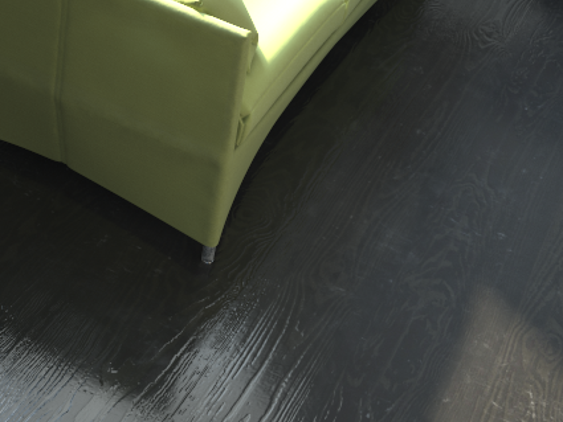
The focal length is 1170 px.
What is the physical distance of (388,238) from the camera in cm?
302

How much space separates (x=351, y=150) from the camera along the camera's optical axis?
3293mm

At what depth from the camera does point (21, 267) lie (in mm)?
2660

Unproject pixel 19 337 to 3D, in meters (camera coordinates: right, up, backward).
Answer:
(-0.55, -0.27, -2.49)

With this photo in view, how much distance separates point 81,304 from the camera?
2.61m

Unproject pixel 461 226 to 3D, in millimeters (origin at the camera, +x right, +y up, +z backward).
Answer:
(482, -42, -3125)

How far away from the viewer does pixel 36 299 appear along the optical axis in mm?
2592

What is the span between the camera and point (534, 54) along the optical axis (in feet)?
13.0

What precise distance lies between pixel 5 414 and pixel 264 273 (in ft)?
2.43

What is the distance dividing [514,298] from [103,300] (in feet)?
3.38

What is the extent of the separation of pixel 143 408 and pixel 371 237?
85cm

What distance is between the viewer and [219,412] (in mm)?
2447

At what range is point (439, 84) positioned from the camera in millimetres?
3676

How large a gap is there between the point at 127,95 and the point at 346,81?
1080mm

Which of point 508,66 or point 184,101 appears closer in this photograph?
point 184,101

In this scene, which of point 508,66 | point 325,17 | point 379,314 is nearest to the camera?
point 379,314

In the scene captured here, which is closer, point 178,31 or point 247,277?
point 178,31

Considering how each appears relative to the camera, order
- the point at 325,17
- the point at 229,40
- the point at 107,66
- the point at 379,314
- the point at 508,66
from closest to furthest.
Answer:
the point at 229,40 → the point at 107,66 → the point at 379,314 → the point at 325,17 → the point at 508,66

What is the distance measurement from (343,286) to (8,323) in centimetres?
80

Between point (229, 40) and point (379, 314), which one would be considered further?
point (379, 314)

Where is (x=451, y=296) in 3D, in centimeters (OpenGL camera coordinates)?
(42, -21, -289)

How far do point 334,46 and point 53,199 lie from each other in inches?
47.7

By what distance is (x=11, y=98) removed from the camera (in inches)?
110
